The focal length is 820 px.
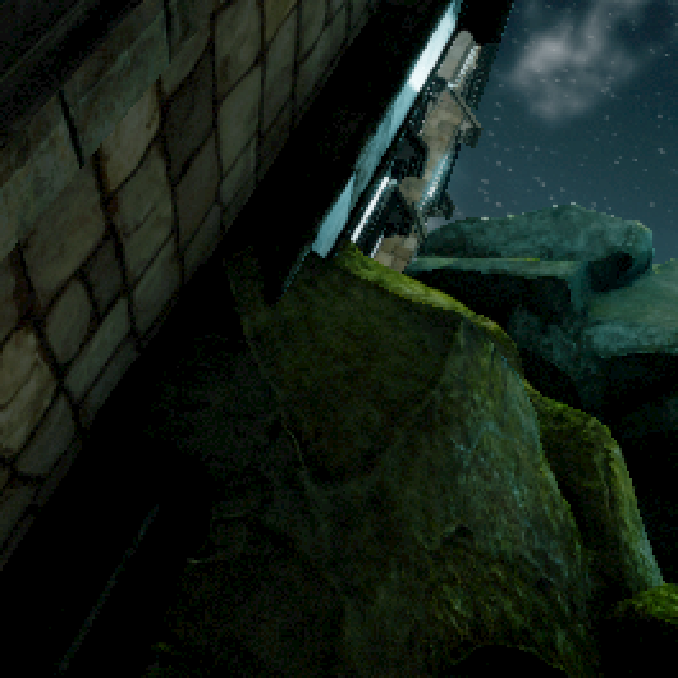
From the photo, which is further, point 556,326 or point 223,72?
point 556,326

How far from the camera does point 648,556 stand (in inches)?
177

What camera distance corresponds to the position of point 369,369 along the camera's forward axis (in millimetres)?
3486

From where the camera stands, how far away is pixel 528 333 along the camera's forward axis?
47.9ft

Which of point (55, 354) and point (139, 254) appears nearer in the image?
point (55, 354)

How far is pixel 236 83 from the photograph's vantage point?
2916mm

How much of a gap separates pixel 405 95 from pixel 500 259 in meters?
11.1

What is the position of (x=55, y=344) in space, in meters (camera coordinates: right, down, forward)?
(-0.87, 0.00, 2.49)

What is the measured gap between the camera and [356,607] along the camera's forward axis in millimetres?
2767

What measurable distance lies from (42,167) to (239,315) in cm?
158

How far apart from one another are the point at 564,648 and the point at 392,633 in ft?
3.43

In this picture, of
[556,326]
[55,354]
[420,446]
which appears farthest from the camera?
[556,326]

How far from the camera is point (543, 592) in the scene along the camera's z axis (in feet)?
12.1

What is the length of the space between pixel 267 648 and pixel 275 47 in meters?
2.11

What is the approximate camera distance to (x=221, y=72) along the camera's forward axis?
2759 millimetres

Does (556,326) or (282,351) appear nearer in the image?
(282,351)

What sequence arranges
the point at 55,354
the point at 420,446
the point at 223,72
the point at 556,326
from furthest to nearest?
the point at 556,326, the point at 420,446, the point at 223,72, the point at 55,354

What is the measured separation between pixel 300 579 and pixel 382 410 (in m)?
0.82

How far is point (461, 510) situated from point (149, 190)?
5.64 ft

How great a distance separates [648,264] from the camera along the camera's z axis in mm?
15086

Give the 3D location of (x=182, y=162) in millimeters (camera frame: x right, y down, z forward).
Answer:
(-555, -629, 2796)

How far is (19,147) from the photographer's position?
1.67 m

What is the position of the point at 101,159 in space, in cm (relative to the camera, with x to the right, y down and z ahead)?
(-67, -50, 220)
